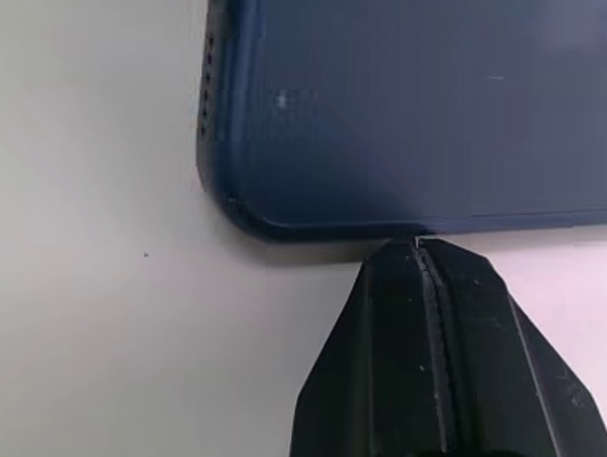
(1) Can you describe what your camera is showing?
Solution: A dark blue, flat object with a rounded corner and a row of small holes along one edge, possibly a phone, lies on a pale surface with my black gripper at its lower edge.
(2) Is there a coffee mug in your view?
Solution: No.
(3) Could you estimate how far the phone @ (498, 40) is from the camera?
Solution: 89 mm
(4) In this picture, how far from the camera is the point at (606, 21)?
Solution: 97 mm
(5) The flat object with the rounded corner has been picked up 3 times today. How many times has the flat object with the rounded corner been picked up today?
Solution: It has been picked up 3 times today.
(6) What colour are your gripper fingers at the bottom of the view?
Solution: Black.
